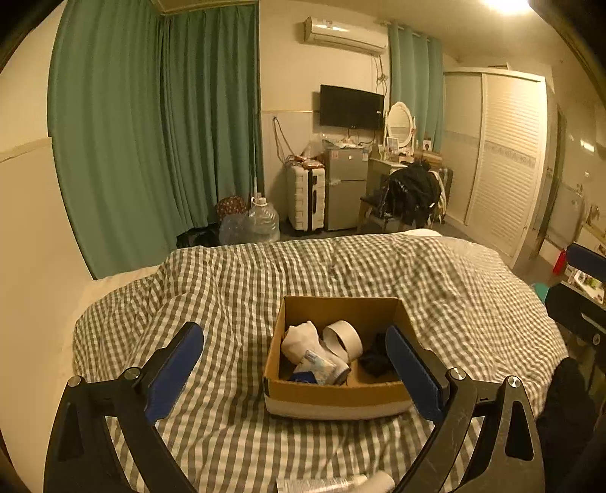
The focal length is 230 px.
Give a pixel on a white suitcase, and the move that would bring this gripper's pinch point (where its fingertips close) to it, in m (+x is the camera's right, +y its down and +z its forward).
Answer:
(306, 197), offset (0.111, -0.572, 1.835)

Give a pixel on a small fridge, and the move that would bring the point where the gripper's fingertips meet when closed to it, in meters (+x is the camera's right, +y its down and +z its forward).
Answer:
(347,186), offset (0.484, -0.707, 1.891)

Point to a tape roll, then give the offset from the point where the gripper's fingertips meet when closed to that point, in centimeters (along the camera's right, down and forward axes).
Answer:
(347,337), offset (8.5, 8.9, 22.4)

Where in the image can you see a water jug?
(263, 220)

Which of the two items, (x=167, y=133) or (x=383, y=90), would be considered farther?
(x=383, y=90)

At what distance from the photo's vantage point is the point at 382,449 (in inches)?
9.03

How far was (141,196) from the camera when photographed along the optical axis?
121.6 centimetres

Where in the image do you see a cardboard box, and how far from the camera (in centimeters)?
(341, 394), 24.3 centimeters

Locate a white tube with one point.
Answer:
[329, 483]

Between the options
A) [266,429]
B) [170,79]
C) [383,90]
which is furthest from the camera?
[383,90]

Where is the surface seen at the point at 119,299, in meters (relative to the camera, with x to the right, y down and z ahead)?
(-0.454, 0.102, 0.476)

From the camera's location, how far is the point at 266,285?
0.518 metres

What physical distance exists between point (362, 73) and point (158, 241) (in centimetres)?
249.2

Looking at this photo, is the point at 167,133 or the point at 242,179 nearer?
the point at 167,133

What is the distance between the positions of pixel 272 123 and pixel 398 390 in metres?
2.282

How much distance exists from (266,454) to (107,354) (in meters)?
0.361

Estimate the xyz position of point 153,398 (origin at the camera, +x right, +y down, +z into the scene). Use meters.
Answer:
(-0.048, 0.047, 0.059)

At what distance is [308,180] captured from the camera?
6.180 ft

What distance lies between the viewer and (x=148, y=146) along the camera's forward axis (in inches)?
52.35

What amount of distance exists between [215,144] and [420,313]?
7.408 ft

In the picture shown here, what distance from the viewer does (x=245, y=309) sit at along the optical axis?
0.466 m

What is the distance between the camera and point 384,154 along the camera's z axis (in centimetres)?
205.2

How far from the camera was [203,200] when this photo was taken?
7.296 feet
